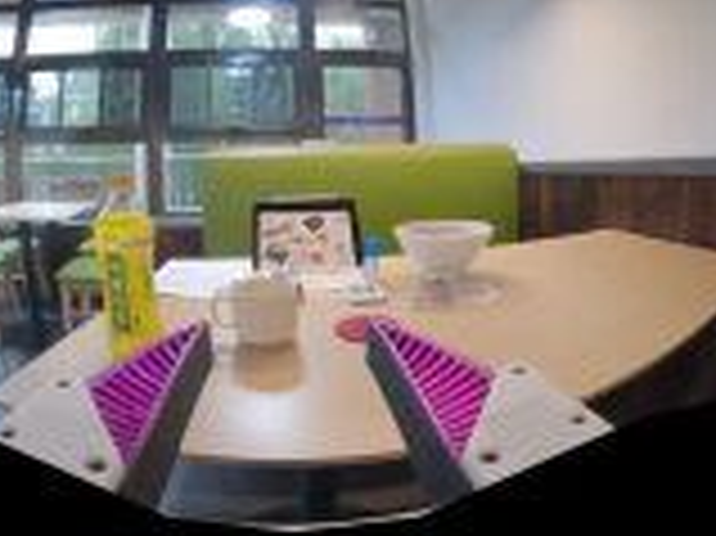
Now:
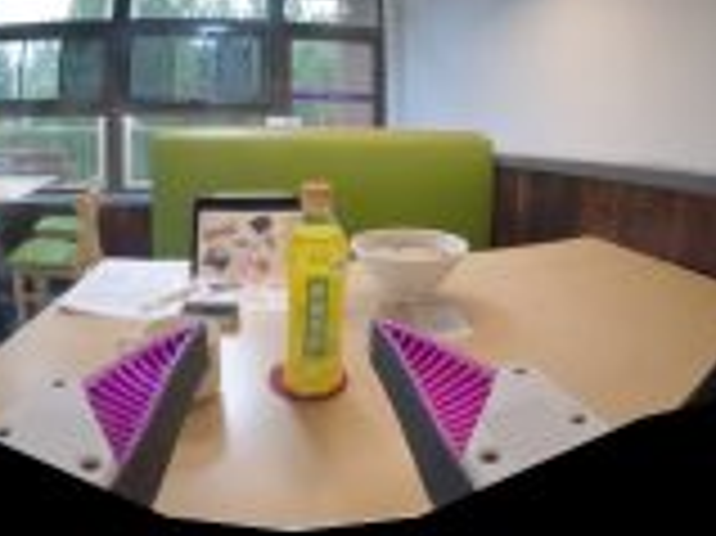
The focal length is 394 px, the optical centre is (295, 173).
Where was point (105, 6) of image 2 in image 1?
[141, 37]
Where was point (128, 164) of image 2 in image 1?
[167, 189]
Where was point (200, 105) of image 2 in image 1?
[238, 132]
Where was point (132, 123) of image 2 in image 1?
[171, 150]
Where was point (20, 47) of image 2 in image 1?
[58, 76]
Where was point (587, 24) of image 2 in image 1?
[596, 34]
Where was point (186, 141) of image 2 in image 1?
[235, 160]
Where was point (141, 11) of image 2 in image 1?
[177, 42]
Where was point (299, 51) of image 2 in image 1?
[330, 78]
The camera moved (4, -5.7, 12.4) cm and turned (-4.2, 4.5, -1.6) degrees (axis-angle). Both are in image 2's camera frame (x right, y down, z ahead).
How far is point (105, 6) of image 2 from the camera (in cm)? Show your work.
Same point in image 1: (141, 37)
Lens distortion: too large to triangulate
Estimated depth ≈ 288.4 cm
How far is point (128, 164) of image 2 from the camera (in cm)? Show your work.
Same point in image 1: (167, 189)
Lens distortion: too large to triangulate
Estimated depth ≈ 312.1 cm
